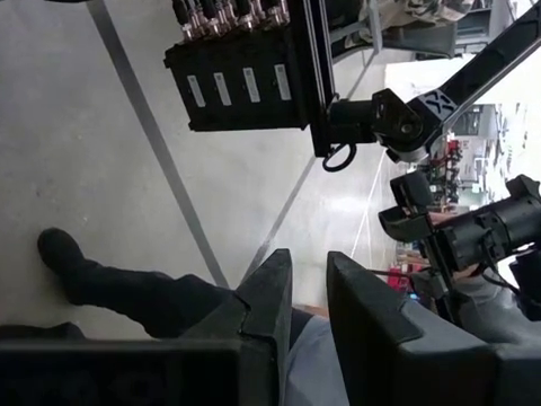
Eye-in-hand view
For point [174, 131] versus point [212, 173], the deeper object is point [212, 173].
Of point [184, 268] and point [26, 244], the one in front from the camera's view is point [26, 244].
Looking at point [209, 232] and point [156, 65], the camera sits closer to point [156, 65].
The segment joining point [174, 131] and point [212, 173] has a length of 1.0 feet.
